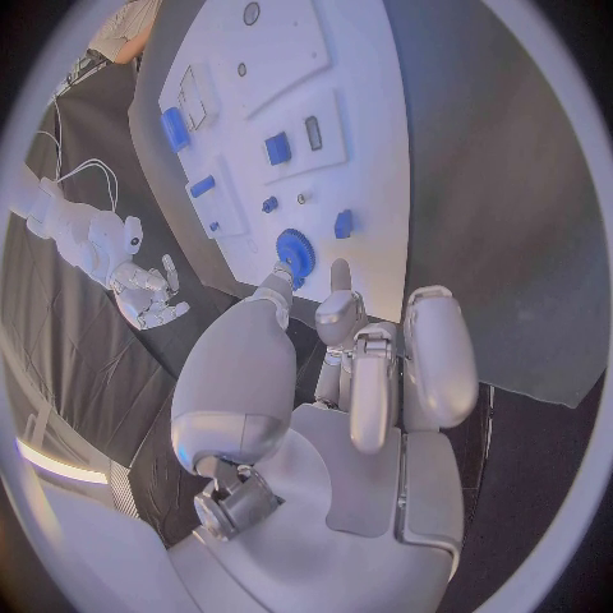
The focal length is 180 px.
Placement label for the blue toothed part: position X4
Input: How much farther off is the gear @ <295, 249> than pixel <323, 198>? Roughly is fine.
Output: 5 cm.
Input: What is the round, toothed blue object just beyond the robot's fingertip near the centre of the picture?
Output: A blue gear.
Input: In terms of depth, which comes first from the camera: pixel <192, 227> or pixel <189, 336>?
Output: Pixel <192, 227>.
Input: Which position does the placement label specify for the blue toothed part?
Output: The label specifies position X4.
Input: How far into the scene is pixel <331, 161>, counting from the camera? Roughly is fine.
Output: 13 cm.
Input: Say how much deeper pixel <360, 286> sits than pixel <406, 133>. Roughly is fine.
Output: 13 cm.
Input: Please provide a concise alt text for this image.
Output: A robotic hand reaches toward a white board holding several blue parts, with another robotic hand visible to the left.
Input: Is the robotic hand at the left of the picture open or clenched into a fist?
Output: The robotic hand at the left is partly open, with its fingers loosely curled.
